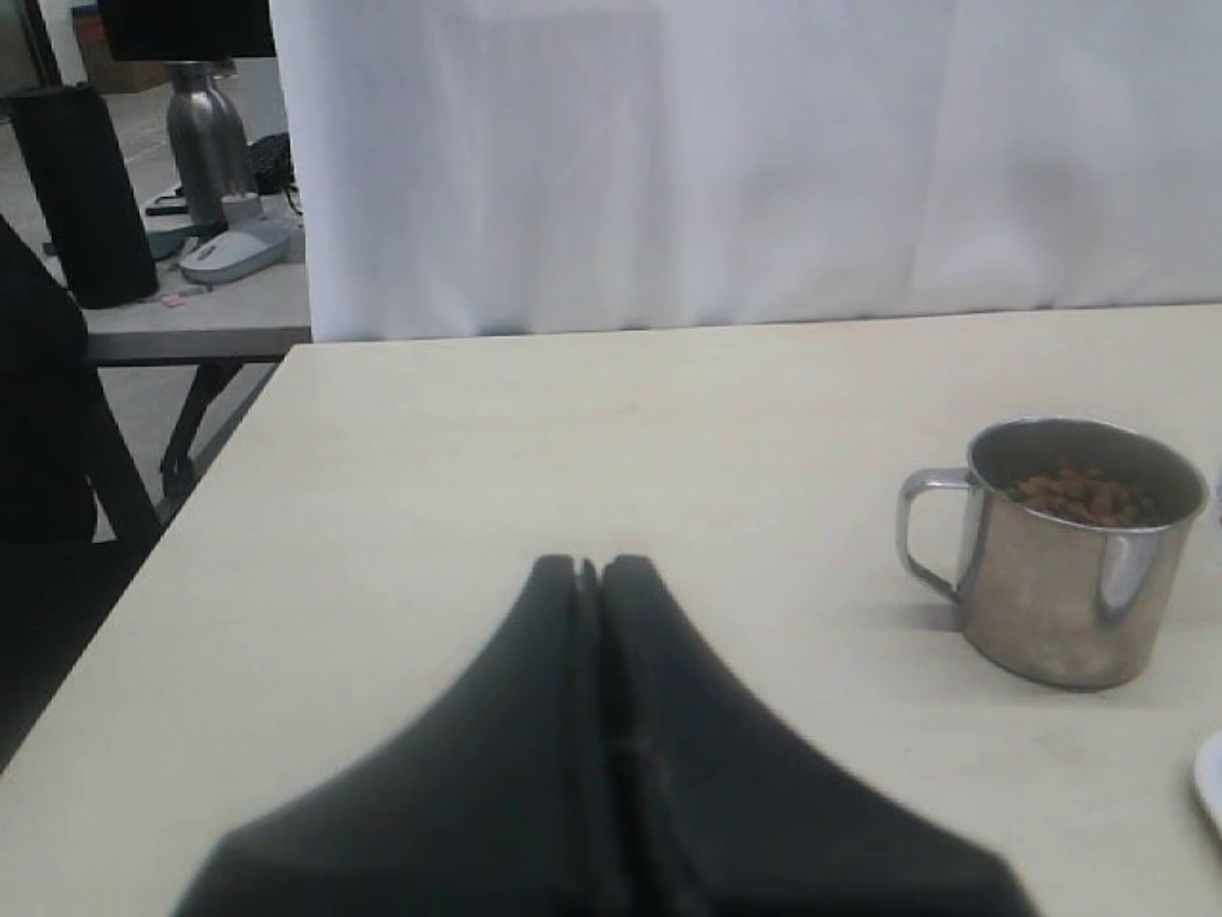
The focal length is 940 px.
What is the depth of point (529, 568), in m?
0.455
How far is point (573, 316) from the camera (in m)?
0.694
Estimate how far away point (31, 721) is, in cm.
39.9
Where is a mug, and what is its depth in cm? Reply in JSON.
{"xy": [1058, 600], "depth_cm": 35.3}
